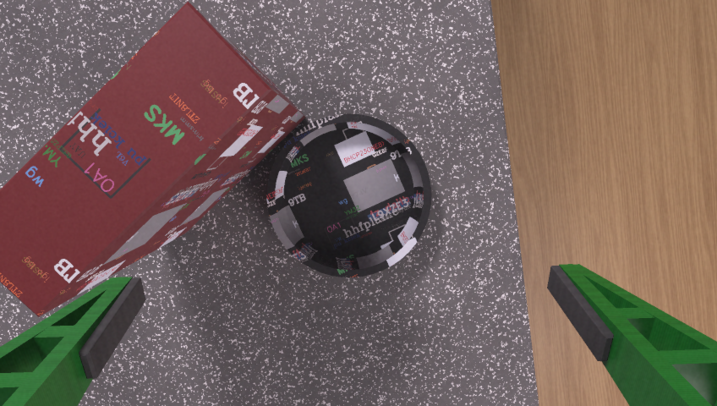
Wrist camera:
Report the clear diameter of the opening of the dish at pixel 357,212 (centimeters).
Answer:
9.2cm
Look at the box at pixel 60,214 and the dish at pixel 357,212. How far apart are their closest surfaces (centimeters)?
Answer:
0.5cm
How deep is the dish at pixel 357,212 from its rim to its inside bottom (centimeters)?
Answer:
1.8cm
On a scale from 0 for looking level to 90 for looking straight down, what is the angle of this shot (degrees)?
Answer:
83 degrees
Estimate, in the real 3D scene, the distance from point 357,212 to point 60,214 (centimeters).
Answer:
18.6cm
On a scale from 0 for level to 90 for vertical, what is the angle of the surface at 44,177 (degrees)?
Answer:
0 degrees
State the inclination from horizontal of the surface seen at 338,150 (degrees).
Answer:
0 degrees
